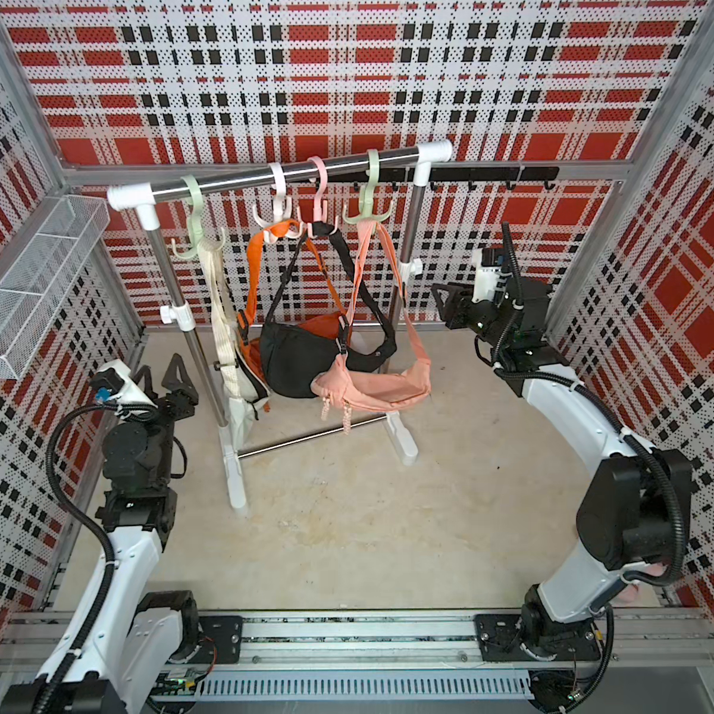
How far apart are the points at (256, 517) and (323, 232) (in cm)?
57.9
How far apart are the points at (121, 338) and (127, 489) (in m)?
0.747
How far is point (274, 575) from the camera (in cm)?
82.7
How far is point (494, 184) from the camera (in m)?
0.958
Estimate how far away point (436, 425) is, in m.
1.042
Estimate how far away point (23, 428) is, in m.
0.820
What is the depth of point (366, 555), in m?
0.847
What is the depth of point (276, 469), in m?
0.961
